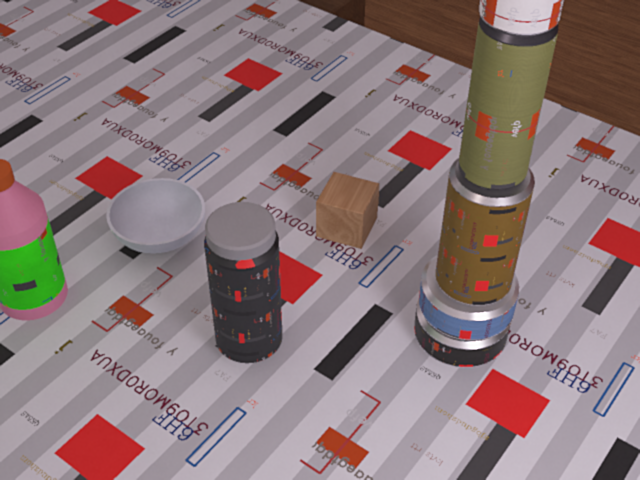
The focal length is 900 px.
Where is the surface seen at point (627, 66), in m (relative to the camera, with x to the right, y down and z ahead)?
(0.766, -0.432, 2.250)

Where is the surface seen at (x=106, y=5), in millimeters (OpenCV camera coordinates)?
(-293, -322, 1240)

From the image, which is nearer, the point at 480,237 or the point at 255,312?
the point at 480,237

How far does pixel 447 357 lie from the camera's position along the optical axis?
31.29 inches

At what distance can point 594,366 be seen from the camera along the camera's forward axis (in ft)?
2.65

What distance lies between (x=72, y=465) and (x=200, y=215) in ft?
0.93

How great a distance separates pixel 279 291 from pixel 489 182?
0.673 ft

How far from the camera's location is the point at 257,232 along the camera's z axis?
71.4 cm

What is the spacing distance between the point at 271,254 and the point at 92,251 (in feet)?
0.86

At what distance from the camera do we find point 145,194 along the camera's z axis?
3.073 feet

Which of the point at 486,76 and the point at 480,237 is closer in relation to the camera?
the point at 486,76

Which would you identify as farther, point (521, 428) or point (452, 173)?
point (521, 428)

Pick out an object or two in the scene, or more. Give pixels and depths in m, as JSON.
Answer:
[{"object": "jar", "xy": [244, 281], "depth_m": 0.724}]

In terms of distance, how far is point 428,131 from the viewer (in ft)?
3.43

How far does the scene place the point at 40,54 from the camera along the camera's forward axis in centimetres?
115.4

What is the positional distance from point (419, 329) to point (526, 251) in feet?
0.56

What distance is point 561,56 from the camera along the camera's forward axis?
2.28 metres

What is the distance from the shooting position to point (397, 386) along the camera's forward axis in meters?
0.79
